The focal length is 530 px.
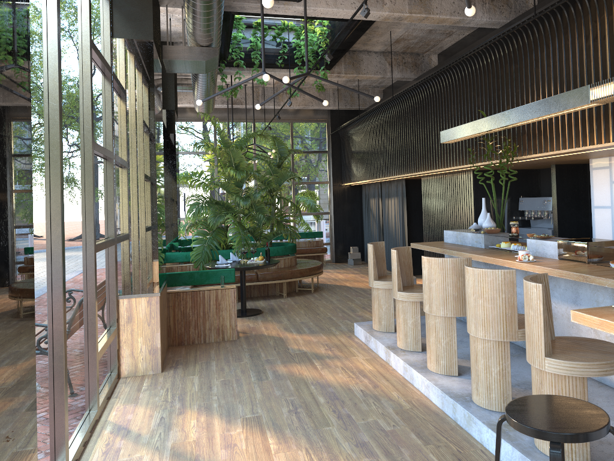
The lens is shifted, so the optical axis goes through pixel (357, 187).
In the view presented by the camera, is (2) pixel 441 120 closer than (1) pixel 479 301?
No

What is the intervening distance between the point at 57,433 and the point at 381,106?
8318mm

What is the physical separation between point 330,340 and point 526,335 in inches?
137

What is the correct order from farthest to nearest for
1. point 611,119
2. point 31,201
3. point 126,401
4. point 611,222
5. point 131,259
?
point 611,222, point 131,259, point 611,119, point 126,401, point 31,201

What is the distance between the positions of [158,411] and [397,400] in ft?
6.23

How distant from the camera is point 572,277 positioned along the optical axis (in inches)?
150

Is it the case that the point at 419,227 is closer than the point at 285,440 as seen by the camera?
No

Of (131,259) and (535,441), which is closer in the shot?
(535,441)

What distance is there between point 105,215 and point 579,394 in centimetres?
418

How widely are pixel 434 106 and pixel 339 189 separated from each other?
5.97 metres

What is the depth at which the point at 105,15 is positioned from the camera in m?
5.10

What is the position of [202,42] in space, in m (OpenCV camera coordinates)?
(-1.81, -1.68, 6.19)

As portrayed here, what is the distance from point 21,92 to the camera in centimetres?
139

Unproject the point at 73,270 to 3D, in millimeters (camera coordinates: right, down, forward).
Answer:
(-1978, 574, 3704)

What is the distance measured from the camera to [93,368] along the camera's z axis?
13.5 ft

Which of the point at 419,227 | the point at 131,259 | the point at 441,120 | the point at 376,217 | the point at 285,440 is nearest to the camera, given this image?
the point at 285,440

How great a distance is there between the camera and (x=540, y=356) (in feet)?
9.76

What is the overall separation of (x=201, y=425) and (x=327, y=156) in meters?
10.6

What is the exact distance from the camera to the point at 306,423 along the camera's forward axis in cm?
389

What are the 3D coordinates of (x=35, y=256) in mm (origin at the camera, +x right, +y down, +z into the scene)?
(-1749, 373, 2892)

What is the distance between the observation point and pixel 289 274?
904 centimetres

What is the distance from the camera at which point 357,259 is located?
528 inches

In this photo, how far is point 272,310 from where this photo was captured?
8.09 meters
